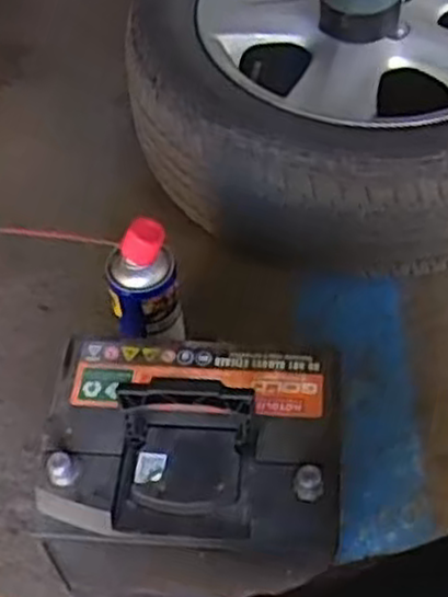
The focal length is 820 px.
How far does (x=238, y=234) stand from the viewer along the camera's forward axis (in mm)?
933

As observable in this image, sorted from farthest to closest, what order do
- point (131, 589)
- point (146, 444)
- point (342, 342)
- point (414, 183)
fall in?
point (342, 342)
point (414, 183)
point (131, 589)
point (146, 444)

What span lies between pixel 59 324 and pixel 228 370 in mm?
326

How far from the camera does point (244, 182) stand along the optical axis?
847 millimetres

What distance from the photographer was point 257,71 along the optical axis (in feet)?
3.008

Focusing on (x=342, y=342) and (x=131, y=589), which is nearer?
(x=131, y=589)

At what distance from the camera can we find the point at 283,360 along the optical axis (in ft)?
2.158

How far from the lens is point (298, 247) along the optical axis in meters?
0.907

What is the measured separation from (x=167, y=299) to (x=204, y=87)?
0.254 m

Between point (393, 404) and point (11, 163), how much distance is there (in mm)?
570

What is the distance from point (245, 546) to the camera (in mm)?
600

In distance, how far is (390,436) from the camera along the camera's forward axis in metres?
0.831

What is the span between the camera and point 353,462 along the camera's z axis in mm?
819

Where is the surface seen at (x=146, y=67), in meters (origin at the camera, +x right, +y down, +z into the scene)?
(-0.085, -0.253, 0.904)

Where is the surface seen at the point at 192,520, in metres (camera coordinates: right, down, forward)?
(-0.023, 0.163, 0.600)

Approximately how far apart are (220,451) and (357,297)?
355 mm

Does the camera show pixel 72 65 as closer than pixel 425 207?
No

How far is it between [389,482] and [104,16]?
84.4 cm

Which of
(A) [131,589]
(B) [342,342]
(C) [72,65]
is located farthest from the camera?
(C) [72,65]

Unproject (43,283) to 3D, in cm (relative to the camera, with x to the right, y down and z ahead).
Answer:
(-20.7, -1.7, 95.1)

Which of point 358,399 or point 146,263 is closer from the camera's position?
point 146,263

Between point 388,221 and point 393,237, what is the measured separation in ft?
0.084

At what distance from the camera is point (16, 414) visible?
86.0cm
